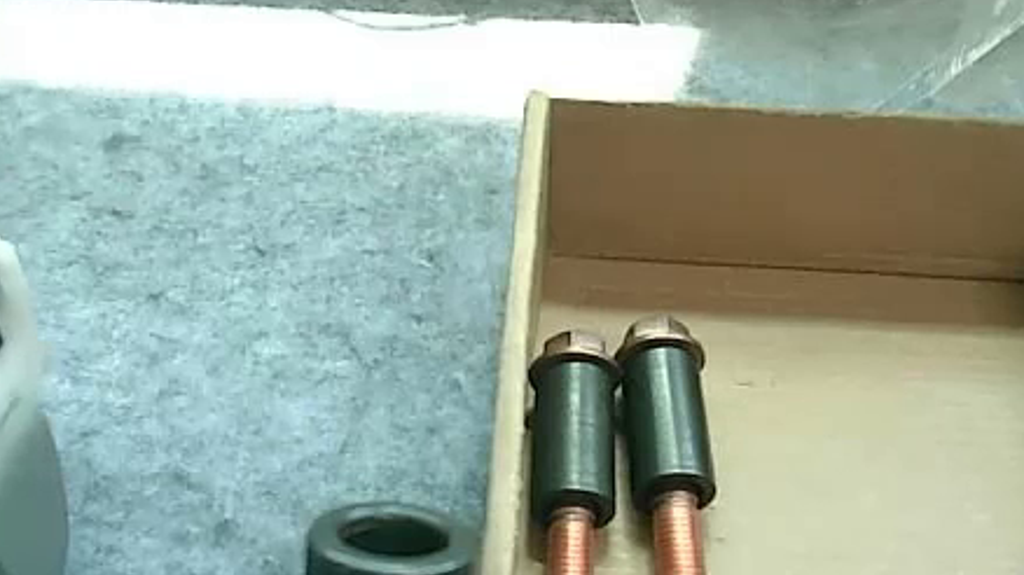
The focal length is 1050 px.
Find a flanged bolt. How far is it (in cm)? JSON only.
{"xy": [669, 445], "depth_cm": 22.1}
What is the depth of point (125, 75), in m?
0.329
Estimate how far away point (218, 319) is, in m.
0.267
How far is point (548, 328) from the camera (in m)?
0.263
